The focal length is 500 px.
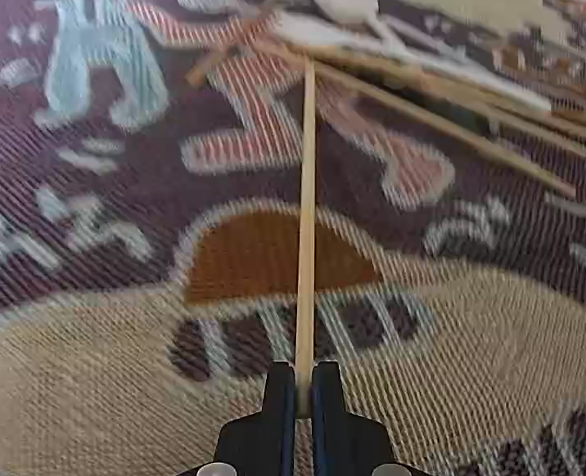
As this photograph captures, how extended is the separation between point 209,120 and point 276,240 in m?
0.084

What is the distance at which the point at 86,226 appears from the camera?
0.177 m

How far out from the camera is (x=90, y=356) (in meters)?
0.140

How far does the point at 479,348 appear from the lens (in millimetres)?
154

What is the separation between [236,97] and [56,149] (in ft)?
0.307

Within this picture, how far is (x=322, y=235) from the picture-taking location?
182 mm

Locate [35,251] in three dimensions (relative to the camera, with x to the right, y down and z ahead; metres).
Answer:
(-0.093, 0.005, 0.165)

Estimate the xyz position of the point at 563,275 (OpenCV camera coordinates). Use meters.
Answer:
(0.109, 0.015, 0.182)

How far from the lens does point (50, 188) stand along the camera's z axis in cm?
19.0

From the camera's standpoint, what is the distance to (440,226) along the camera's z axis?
0.625 feet

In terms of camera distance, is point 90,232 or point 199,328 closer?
point 199,328

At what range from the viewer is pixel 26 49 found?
28.3 centimetres

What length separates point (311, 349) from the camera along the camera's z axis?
14.4cm

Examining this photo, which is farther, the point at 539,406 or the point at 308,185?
the point at 308,185

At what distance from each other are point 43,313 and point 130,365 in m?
0.037

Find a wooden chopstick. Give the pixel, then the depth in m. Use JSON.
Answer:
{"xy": [307, 202], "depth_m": 0.195}

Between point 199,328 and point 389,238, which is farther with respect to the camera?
point 389,238

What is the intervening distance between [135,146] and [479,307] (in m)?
0.157
